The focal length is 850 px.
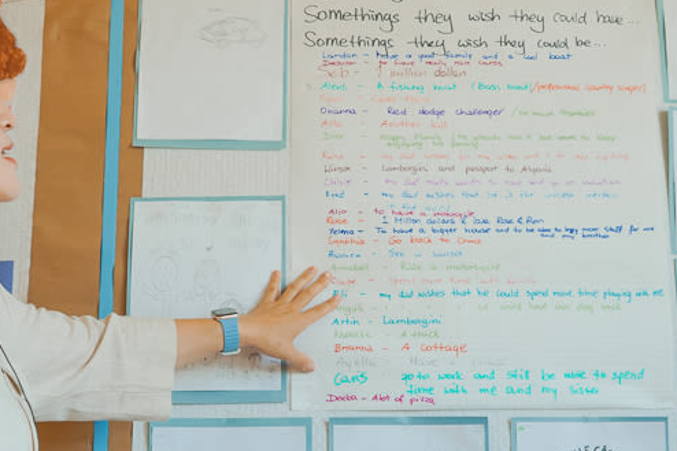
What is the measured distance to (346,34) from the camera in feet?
5.18

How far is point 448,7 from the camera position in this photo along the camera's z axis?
1596mm

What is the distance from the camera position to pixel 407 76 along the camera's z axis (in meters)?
1.57

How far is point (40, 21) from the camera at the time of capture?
5.15 feet

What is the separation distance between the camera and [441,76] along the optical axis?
157cm

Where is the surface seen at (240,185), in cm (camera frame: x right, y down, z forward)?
(-18, -7, 153)

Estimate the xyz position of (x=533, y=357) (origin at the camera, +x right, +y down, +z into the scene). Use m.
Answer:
(0.34, 0.23, 1.49)

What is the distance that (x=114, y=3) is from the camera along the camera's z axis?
1578 millimetres

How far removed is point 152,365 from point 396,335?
423 mm

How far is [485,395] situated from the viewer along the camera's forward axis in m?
1.48

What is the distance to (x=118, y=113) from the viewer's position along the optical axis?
60.6 inches

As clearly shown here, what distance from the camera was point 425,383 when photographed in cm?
148

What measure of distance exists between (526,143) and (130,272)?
746 millimetres

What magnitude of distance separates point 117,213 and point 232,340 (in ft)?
1.07

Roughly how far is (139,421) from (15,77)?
66 cm

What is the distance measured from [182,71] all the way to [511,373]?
31.5 inches

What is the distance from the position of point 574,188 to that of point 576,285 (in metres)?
0.18

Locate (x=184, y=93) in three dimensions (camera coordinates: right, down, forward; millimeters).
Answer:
(-279, -237, 1549)
